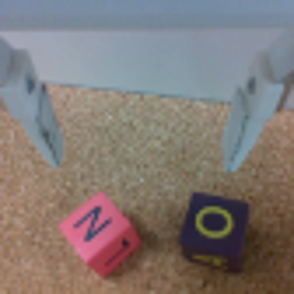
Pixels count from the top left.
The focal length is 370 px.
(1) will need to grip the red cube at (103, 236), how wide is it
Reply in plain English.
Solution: Around 3.3 cm across.
